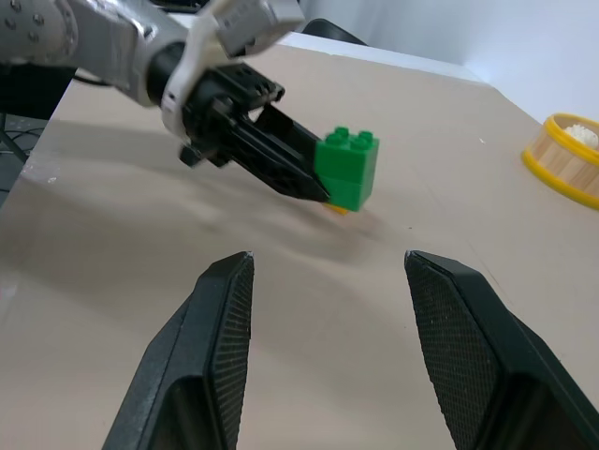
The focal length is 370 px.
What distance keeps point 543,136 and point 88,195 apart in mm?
548

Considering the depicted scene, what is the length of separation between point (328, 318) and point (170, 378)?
0.608 ft

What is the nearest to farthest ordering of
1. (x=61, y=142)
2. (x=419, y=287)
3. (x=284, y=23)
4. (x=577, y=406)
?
(x=577, y=406) < (x=419, y=287) < (x=284, y=23) < (x=61, y=142)

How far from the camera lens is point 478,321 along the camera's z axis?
0.067 meters

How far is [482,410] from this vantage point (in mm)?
64

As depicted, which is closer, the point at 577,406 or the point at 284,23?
the point at 577,406

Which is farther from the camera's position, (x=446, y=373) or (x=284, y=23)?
(x=284, y=23)

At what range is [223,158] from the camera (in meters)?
0.258

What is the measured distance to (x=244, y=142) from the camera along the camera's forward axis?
0.232 metres

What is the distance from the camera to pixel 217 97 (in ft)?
0.731

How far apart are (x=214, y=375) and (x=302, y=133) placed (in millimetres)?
244

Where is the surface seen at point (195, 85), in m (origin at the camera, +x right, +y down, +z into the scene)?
(-0.060, -0.082, 0.223)

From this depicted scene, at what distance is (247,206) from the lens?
0.957 feet

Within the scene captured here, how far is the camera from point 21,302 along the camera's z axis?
0.200 m

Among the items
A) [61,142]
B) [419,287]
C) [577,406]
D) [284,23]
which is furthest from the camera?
[61,142]

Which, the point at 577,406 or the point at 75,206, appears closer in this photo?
the point at 577,406

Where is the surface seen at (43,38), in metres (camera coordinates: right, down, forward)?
(-0.154, -0.112, 0.224)

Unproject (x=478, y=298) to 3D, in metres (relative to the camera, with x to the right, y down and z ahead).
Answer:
(0.035, 0.014, 0.071)

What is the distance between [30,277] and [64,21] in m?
0.154

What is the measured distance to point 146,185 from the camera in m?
0.285

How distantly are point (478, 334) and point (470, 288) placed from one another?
0.035 feet

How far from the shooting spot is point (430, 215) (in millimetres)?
357

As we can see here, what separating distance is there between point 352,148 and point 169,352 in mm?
202
